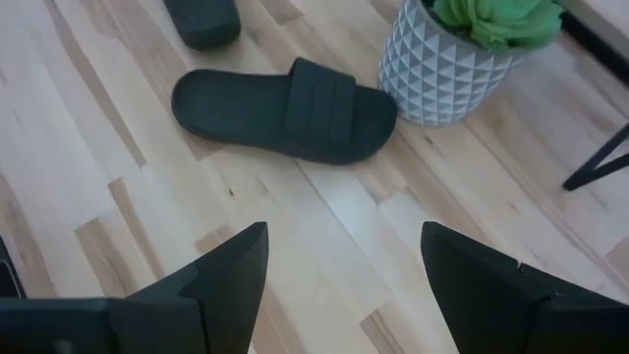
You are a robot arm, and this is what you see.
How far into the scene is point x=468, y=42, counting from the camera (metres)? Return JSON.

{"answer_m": 0.263}

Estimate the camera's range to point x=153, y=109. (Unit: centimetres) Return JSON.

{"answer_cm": 35.7}

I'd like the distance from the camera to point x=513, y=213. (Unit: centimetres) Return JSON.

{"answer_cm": 35.4}

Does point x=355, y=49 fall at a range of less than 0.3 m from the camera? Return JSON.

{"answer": false}

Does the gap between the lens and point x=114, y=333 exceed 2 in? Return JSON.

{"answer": false}

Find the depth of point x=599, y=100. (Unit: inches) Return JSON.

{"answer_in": 16.7}

